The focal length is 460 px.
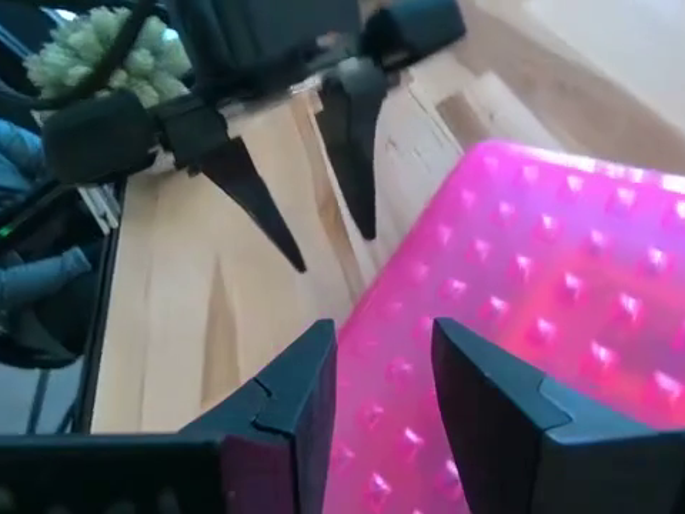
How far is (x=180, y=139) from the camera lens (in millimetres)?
181

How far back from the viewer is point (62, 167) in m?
0.172

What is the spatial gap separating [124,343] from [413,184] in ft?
0.838

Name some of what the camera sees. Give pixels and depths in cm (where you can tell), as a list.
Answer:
- lid (597,329)
- fuzzy green plant ball (74,50): 39.2 cm

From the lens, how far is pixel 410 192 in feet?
0.952

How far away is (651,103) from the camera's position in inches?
9.23

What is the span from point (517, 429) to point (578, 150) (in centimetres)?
22.1

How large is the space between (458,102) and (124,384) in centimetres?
31.1

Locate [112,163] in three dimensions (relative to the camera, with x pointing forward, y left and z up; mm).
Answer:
(175, 87, 35)

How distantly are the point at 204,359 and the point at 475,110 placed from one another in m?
0.242

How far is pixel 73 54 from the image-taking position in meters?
0.391

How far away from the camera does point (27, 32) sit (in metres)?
0.441

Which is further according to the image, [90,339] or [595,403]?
[90,339]

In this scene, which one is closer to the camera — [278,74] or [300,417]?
[300,417]

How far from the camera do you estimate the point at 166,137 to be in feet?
0.598

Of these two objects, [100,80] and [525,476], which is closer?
[525,476]

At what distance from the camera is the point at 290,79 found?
0.620 ft

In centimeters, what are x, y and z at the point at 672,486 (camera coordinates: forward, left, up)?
(3.7, -2.7, -1.9)
